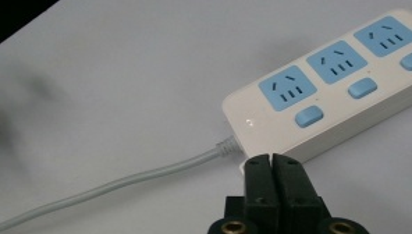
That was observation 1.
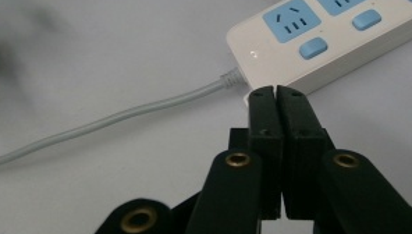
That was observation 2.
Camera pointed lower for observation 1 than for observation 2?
No.
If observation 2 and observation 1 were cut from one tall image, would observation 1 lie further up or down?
Up.
